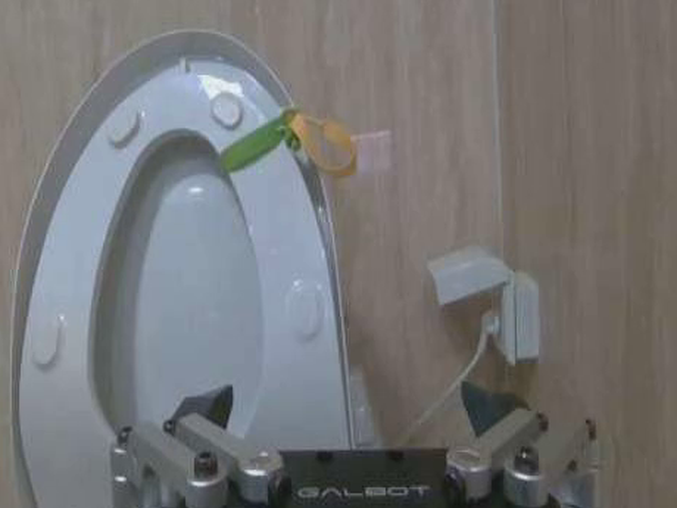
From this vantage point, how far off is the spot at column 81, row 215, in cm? Estimated at 56.4 centimeters.
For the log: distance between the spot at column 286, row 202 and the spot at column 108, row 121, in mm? Approximately 251 millimeters.
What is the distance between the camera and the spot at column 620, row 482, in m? Maybe 0.564 meters.
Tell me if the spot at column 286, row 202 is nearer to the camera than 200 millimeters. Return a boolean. false
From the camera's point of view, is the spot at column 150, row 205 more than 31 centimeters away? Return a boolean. true
